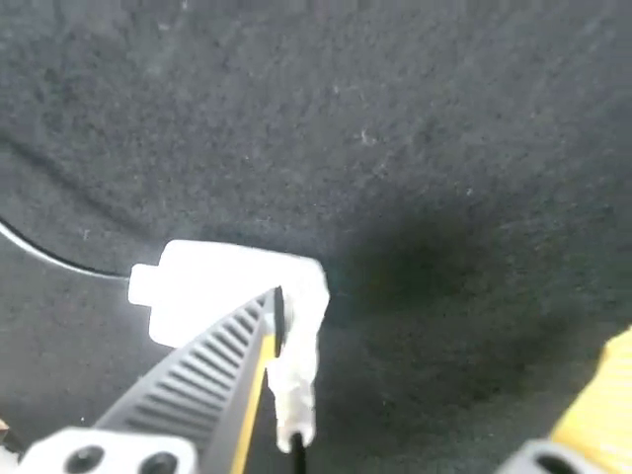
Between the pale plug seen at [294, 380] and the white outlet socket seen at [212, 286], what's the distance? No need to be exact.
37 millimetres
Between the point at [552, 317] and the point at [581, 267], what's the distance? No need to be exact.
19 millimetres
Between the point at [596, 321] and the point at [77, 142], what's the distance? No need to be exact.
164 millimetres
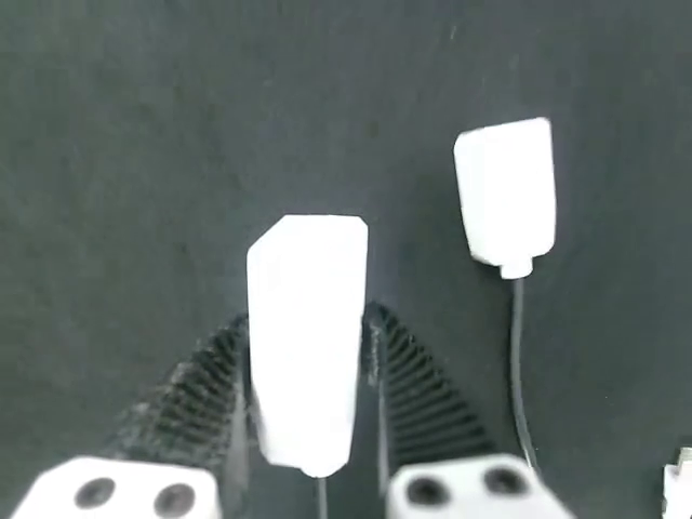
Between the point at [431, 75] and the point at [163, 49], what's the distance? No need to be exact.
95 millimetres
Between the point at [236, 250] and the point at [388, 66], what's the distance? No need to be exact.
87 millimetres
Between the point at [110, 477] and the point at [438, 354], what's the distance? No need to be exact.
144 millimetres
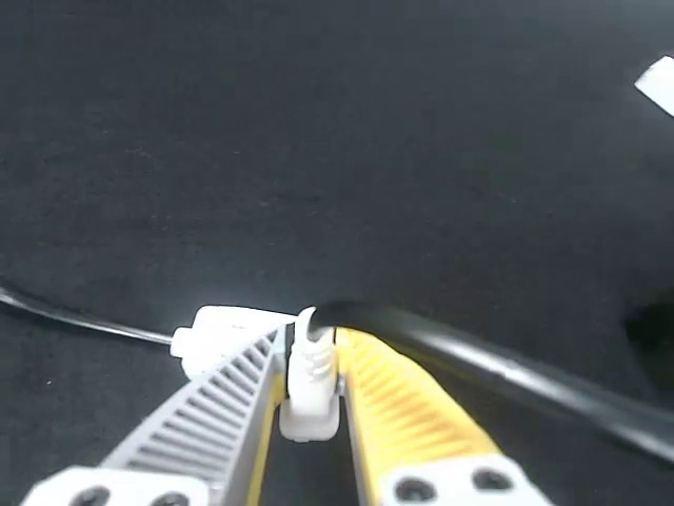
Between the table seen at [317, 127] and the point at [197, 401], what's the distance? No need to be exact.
202 millimetres
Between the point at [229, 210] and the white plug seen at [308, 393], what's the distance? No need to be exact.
134 millimetres
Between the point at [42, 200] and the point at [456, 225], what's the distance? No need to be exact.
201 millimetres
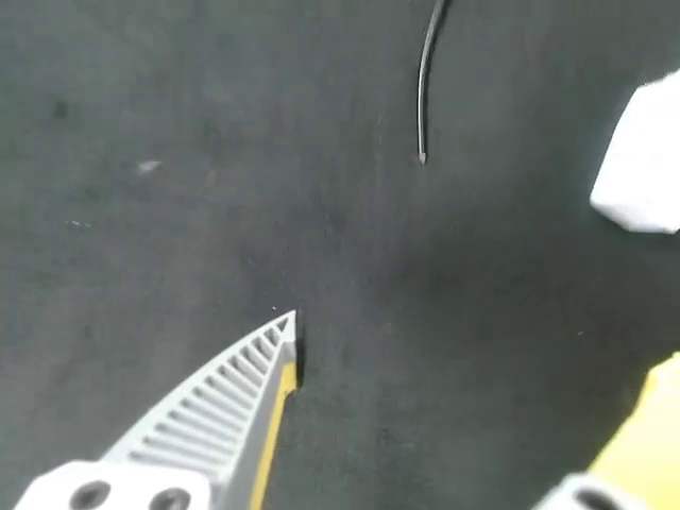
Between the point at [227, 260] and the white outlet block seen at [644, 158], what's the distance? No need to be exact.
158 millimetres
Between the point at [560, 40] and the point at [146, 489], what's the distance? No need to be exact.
209 millimetres
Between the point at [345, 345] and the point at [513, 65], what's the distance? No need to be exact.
130 millimetres
